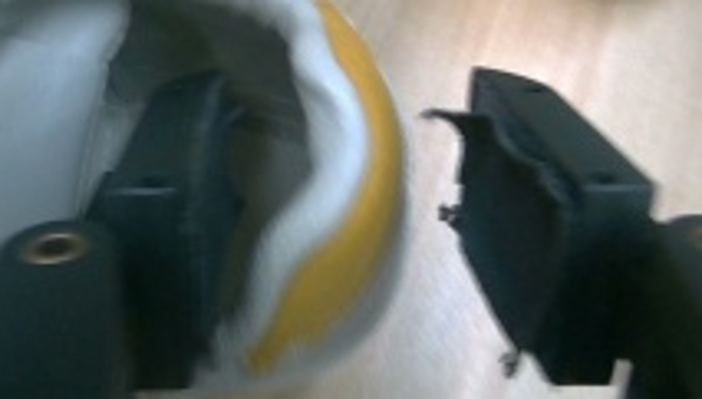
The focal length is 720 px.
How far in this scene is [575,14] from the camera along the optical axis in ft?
0.57

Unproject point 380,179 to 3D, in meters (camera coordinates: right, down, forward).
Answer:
(0.004, -0.003, 0.094)

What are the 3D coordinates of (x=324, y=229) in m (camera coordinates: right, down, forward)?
(-0.003, 0.004, 0.090)

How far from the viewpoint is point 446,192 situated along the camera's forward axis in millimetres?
160

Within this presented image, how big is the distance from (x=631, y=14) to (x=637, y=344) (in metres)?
0.12

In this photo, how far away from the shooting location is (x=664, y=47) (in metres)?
0.18

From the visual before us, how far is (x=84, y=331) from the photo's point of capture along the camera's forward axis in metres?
0.06

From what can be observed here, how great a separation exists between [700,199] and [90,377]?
15.1 cm

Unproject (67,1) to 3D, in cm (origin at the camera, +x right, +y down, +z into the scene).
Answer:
(-4.3, -3.0, 10.3)

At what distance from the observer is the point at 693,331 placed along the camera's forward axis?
7.1cm

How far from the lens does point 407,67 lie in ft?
0.54

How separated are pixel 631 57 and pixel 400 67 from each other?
57 mm

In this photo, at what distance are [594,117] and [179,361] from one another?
122 mm

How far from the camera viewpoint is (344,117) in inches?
3.69

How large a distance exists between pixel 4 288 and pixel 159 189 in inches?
0.75

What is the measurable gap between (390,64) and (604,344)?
0.09 meters

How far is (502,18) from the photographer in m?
0.17

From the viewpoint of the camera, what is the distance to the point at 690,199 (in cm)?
16.9

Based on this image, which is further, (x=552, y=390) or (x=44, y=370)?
(x=552, y=390)

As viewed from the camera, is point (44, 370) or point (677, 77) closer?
point (44, 370)
